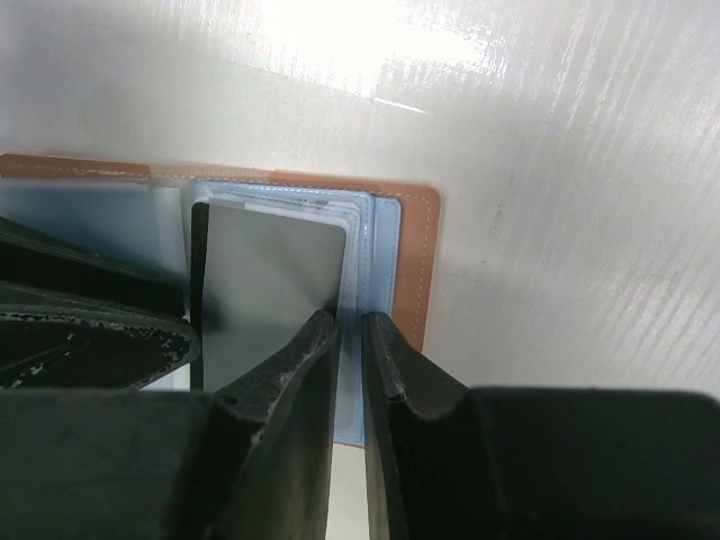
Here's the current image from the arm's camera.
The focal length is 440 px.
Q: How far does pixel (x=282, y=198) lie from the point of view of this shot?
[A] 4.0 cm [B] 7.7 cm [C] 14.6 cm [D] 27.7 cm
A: C
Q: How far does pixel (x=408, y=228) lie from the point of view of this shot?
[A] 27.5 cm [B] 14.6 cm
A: B
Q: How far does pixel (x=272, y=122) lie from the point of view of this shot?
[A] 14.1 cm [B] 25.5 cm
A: A
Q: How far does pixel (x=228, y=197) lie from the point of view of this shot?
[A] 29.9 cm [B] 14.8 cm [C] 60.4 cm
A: B
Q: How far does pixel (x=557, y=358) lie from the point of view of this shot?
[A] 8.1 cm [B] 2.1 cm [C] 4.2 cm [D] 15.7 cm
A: D
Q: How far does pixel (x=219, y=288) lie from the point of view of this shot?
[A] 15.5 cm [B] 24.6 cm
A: A
